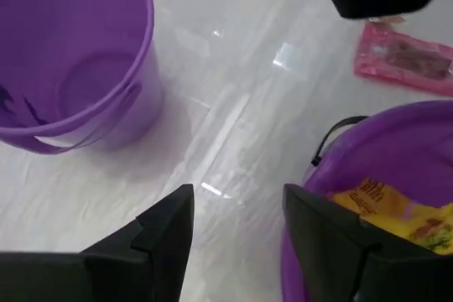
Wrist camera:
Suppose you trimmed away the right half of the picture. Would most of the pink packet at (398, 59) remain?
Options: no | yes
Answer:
no
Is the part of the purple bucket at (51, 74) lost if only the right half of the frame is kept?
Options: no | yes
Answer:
yes
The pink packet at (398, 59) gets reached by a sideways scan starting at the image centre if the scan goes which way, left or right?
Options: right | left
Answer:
right
